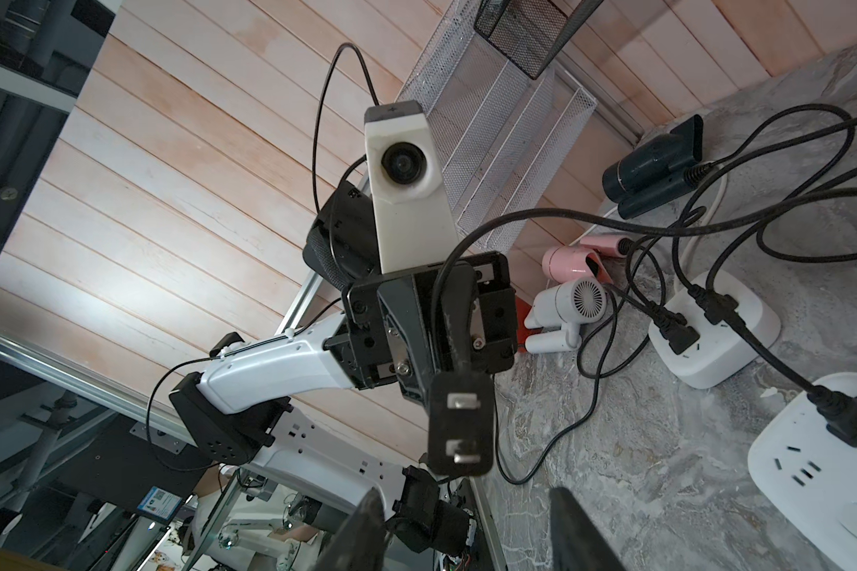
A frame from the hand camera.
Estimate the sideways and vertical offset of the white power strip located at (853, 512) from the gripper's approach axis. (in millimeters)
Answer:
Right 215 mm, then down 96 mm
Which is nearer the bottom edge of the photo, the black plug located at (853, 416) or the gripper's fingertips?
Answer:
The gripper's fingertips
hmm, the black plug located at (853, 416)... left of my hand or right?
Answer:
Right
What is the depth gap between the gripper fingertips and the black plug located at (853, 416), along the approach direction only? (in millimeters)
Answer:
100 mm
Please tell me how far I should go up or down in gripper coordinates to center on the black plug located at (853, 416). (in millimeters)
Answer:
Down 60 mm
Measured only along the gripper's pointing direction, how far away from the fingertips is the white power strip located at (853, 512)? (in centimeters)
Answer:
6.8 cm
